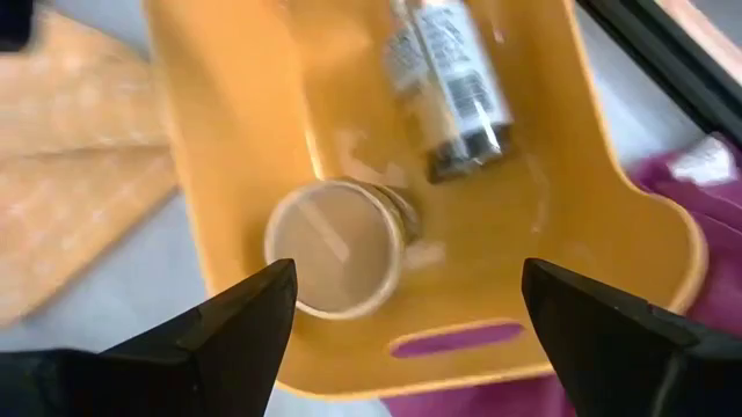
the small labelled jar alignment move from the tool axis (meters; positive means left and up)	(-0.026, 0.051)
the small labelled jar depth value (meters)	0.190
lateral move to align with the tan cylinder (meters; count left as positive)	0.026
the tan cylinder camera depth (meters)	0.153
